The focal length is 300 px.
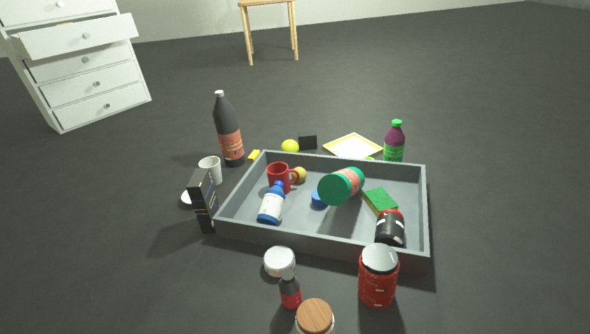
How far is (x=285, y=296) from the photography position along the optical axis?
0.686 meters

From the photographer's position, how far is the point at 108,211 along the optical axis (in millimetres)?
1092

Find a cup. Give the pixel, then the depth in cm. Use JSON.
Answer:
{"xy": [213, 169], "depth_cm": 111.6}

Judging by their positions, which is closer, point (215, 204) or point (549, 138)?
point (215, 204)

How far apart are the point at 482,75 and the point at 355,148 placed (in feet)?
3.834

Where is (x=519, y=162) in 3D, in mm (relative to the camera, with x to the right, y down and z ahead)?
(830, -15, 1121)

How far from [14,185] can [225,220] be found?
1068 millimetres

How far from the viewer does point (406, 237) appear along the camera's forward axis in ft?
2.866

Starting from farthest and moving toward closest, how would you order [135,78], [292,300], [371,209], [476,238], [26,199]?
[135,78], [26,199], [371,209], [476,238], [292,300]

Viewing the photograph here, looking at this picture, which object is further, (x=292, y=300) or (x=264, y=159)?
(x=264, y=159)

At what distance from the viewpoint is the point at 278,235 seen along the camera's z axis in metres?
0.853

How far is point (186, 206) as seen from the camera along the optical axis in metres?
1.077

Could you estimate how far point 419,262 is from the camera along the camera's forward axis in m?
0.745

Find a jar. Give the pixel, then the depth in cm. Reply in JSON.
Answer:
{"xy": [314, 318], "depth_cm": 58.2}

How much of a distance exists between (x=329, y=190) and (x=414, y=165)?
1.257ft

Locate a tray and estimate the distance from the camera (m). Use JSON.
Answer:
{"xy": [353, 147], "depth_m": 1.304}

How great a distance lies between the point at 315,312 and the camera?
23.31 inches

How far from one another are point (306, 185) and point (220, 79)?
1487mm

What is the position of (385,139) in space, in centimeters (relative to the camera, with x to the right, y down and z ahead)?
(32.2, -9.7, 107.4)

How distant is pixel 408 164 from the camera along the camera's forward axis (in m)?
1.045

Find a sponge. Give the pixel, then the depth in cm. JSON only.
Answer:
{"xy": [379, 200], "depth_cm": 96.9}
